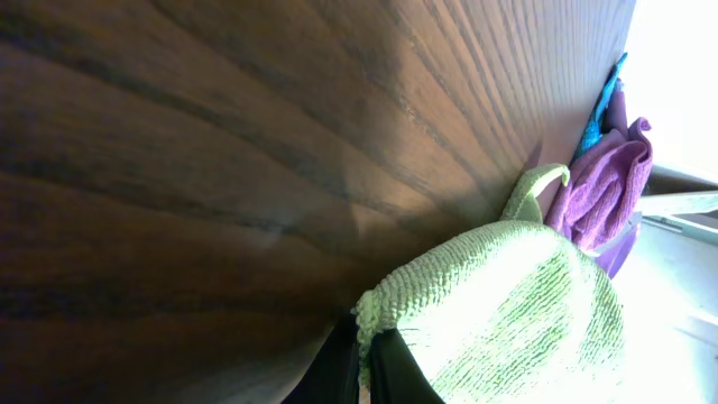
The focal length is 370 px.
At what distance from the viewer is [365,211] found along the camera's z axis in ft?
0.289

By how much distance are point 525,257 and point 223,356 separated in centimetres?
11.3

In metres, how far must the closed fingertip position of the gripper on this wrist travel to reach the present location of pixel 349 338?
0.018

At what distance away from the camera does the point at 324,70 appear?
6.1cm

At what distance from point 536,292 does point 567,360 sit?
0.107ft

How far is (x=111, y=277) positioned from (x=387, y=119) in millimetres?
59

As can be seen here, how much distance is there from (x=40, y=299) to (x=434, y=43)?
0.086 meters

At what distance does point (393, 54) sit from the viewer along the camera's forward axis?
7.5 cm

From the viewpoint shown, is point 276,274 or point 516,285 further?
point 516,285

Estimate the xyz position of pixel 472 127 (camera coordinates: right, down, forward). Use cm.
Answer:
(3.9, -2.7, 12.8)

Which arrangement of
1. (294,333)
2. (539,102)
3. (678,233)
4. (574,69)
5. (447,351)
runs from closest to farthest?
(294,333) → (447,351) → (539,102) → (574,69) → (678,233)

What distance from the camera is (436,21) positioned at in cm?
8.5

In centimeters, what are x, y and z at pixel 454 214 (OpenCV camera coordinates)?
(3.7, 0.5, 14.6)

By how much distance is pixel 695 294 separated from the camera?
2.306 m

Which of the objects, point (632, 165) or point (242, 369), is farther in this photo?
point (632, 165)

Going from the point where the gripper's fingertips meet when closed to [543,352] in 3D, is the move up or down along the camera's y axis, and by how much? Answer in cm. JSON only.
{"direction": "down", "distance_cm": 2.5}

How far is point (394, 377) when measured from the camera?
6.1 centimetres

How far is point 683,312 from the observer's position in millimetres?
2332

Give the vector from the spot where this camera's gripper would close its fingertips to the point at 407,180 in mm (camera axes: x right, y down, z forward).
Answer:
(13, -40, 5)

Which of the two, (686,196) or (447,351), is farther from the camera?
(686,196)

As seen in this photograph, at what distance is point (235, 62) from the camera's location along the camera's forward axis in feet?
0.155

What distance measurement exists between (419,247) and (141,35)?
104 millimetres

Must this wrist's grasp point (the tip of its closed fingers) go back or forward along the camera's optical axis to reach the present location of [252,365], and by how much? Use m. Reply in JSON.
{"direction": "back", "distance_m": 0.021}

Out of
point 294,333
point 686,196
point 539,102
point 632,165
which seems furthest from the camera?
point 686,196

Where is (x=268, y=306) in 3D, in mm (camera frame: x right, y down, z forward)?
(-19, 21, 72)

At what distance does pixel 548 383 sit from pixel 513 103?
4.59 inches

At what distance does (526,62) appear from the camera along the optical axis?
0.156m
